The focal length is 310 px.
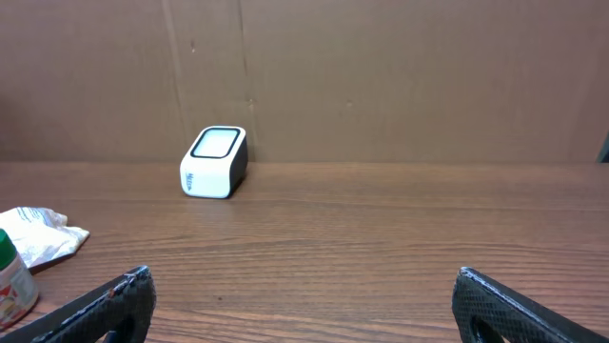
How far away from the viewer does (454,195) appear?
1.614ft

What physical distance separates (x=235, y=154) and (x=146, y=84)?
0.869 feet

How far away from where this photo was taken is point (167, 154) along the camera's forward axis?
67.3cm

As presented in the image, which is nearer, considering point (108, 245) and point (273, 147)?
point (108, 245)

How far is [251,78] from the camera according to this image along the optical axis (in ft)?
1.918

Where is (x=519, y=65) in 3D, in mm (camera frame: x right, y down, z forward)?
(373, -180, 525)

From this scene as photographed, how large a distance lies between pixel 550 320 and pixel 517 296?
10 millimetres

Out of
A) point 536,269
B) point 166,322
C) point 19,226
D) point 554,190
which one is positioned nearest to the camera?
point 166,322

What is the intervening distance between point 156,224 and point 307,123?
12.75 inches

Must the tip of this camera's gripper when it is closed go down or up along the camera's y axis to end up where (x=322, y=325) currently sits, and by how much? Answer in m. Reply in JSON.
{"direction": "down", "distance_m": 0.110}

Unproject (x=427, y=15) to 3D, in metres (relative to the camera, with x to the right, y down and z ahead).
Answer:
(0.209, -0.256, 0.509)

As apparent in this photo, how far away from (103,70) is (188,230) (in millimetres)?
407

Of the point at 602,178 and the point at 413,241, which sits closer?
the point at 413,241

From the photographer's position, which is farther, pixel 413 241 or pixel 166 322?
pixel 413 241

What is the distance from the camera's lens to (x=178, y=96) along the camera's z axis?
61.5cm

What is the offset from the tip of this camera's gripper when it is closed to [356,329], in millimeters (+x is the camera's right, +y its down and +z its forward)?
(50, 111, 188)

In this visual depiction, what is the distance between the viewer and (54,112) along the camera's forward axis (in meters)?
0.661

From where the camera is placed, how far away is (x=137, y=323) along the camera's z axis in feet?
0.282

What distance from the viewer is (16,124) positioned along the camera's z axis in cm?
68.3

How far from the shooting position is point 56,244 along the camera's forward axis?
37.7 cm

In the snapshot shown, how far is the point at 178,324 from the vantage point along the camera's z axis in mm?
295

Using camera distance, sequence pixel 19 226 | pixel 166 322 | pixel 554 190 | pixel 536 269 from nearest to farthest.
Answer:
pixel 166 322 < pixel 536 269 < pixel 19 226 < pixel 554 190

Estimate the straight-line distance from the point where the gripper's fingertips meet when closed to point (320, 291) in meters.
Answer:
0.250

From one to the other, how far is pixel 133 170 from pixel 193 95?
0.203 metres

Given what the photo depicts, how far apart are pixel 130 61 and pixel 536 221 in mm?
734

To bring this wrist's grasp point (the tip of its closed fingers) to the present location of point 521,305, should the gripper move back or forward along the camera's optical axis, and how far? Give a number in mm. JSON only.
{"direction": "back", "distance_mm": 27}

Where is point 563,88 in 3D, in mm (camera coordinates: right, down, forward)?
(457, -143, 533)
